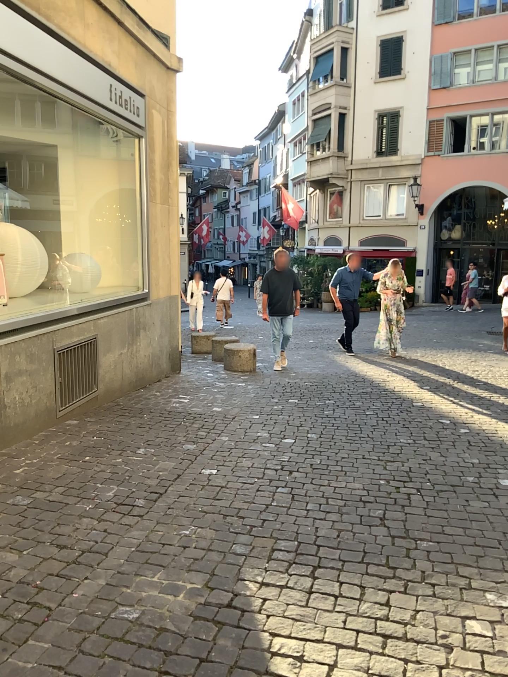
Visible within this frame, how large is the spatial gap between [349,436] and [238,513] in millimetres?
1807

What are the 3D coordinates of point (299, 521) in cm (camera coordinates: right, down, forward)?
(25, 103, 305)

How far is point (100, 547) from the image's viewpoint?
2674 millimetres

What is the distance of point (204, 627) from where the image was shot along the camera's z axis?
82.9 inches

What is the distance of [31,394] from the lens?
14.1 ft

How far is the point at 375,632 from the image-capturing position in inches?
82.4

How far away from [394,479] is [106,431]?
2.28 metres

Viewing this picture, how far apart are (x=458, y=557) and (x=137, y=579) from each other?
1.49 meters

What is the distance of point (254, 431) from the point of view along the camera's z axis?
15.7 ft

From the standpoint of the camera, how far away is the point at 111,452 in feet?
13.3

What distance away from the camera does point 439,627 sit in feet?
7.00

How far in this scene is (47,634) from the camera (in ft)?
6.66

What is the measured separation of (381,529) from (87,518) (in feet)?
5.10

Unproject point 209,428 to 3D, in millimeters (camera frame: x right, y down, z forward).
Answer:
(-374, 829, 4793)

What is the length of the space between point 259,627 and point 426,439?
9.54 feet

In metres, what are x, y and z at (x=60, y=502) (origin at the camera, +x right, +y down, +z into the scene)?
(-1.07, 0.96, 3.15)

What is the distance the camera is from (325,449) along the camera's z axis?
4.33 meters

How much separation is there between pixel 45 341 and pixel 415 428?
3198 millimetres
